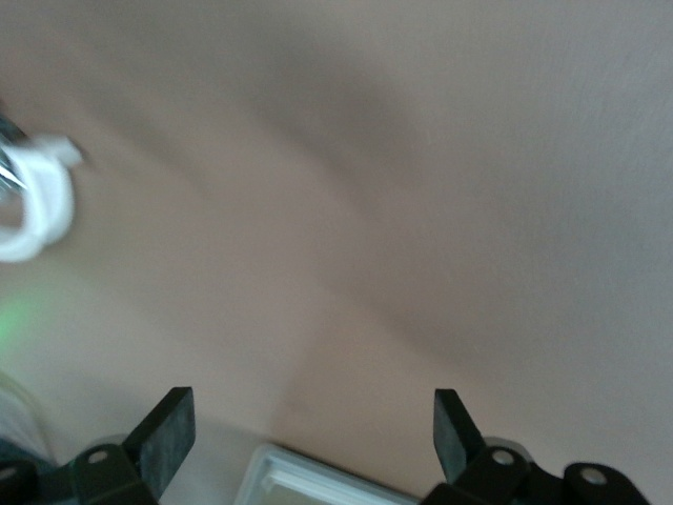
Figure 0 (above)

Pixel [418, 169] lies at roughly 0.212 metres from the camera.
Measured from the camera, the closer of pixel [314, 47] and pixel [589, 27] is pixel [589, 27].
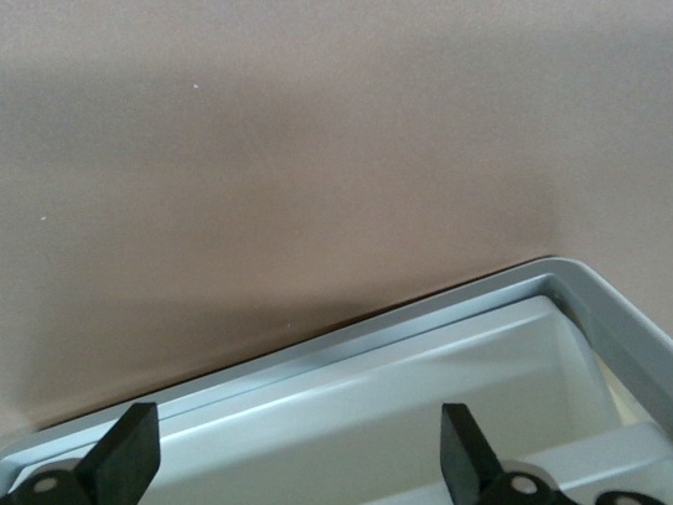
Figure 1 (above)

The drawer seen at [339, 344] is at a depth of 0.202 metres.
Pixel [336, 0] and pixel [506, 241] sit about 0.113 metres from each other.
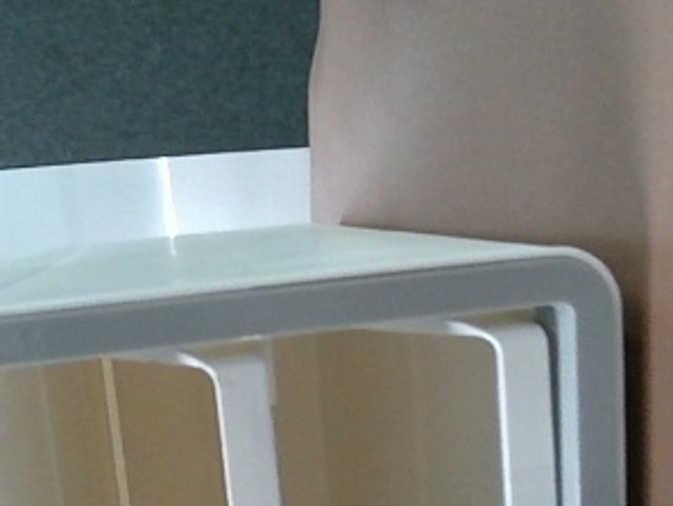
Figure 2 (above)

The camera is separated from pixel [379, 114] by 0.424 metres.
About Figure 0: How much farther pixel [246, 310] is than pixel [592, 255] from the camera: 0.094 metres.
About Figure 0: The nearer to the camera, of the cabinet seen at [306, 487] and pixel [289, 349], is pixel [289, 349].
